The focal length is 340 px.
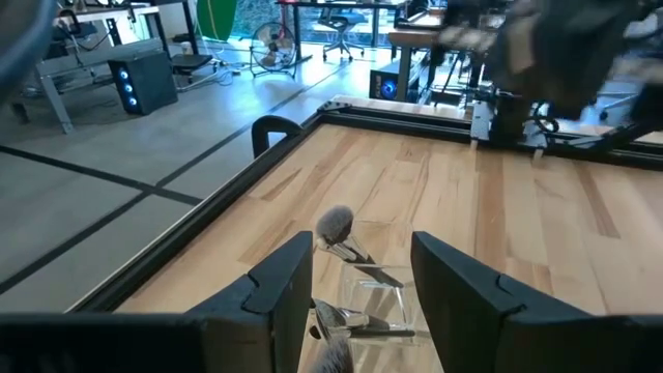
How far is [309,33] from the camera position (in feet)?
13.943

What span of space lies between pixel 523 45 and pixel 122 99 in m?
3.569

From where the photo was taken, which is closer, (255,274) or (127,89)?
(255,274)

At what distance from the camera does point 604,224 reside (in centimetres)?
42.5

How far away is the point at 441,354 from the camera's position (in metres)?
0.085

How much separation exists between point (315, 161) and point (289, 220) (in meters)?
0.163

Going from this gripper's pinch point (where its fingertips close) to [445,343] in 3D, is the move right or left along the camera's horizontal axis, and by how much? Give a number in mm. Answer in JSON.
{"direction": "right", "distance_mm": 18}

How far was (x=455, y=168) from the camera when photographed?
54.9cm

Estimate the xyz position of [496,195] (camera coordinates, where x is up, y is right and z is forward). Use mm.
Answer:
(-8, 236, 484)

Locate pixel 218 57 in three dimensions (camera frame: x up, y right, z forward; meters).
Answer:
(1.625, -1.422, 4.105)

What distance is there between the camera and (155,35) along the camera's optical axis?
3551 millimetres

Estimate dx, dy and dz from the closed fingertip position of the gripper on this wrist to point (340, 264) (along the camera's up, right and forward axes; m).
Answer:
(-0.065, -0.003, 0.266)

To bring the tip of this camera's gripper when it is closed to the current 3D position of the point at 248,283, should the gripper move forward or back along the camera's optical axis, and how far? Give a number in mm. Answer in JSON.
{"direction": "back", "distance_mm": 39}

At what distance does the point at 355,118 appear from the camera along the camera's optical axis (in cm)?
69.0

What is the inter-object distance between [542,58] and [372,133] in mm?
468

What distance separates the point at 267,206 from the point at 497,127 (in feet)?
1.408

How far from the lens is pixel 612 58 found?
0.642 feet

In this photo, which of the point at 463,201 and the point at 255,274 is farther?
the point at 463,201

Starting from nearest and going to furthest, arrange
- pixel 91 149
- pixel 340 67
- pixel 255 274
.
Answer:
pixel 255 274 < pixel 91 149 < pixel 340 67

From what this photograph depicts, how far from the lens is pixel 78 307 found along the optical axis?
31.5 cm

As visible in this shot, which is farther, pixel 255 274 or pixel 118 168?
pixel 118 168

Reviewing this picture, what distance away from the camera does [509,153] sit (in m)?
0.586

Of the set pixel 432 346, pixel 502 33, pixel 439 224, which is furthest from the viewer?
pixel 439 224

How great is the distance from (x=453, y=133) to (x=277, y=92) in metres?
3.033

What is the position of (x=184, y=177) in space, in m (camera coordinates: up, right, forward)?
(0.075, -0.925, 2.080)

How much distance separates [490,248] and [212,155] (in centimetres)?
219.7

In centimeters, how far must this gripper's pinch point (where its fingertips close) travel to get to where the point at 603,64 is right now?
19.8
